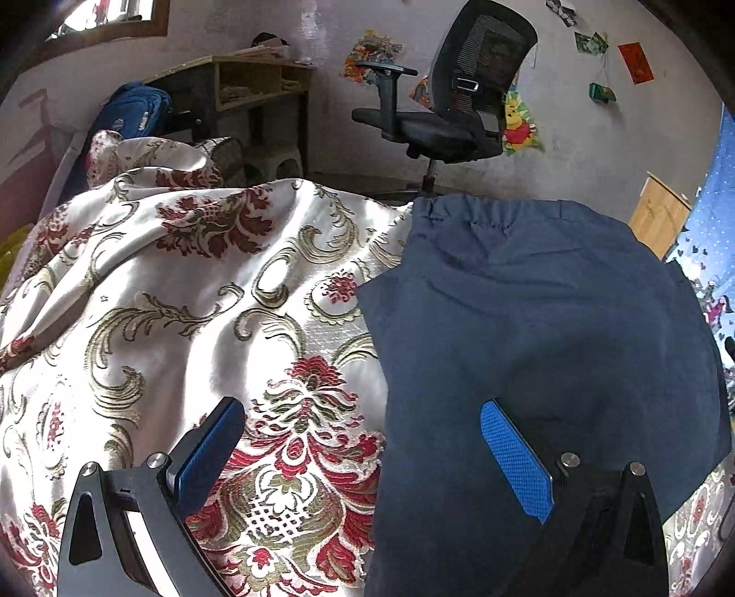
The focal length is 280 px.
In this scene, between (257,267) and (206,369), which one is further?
(257,267)

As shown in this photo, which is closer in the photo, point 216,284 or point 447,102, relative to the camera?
point 216,284

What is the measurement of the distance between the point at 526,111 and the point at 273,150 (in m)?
1.509

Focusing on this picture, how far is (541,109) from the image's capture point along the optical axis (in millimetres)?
1115

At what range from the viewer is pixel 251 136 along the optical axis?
137.1cm

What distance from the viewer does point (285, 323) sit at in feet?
0.775

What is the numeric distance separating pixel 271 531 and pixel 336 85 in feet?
5.968

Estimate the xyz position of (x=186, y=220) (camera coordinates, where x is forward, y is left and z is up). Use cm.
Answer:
(22.9, 17.6, 10.0)

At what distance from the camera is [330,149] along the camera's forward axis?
1.509 meters

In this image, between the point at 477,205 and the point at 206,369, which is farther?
the point at 477,205

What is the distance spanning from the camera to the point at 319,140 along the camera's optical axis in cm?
147.0

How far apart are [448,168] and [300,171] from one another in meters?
0.929

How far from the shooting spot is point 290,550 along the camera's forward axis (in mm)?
115

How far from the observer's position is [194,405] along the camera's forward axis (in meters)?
0.170

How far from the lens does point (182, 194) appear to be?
26.0cm

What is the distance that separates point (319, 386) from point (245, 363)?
62mm

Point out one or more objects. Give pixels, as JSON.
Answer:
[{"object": "blue bag", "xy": [133, 115]}, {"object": "dark navy padded garment", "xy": [542, 321]}, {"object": "wooden desk", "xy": [257, 82]}]

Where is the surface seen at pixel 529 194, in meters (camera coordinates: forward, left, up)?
(1.581, -1.161, 0.873)
